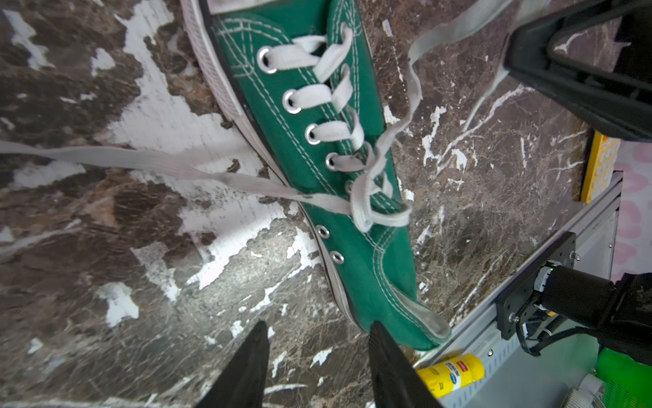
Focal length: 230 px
Tell me the distance from the camera to point (x=399, y=84). [cm]
17.8 centimeters
Is point (x=214, y=372) at a shallower depth than point (x=61, y=147)?
no
So how far away from us is point (x=275, y=386) in this picture, in cm?
17.5 centimeters
I'd like to know which is nearer the camera: point (x=470, y=277) or point (x=126, y=367).
point (x=126, y=367)
Tell me how far into the scene point (x=412, y=275) sits, measured from the camera. [cm]
17.0 centimeters
